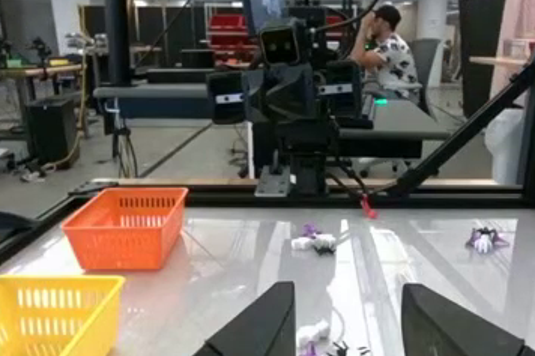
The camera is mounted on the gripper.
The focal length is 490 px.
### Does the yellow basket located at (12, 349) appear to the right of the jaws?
no

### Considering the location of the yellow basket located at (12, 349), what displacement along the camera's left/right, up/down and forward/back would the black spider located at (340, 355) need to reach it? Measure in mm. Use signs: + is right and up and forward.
-268, +1, +9

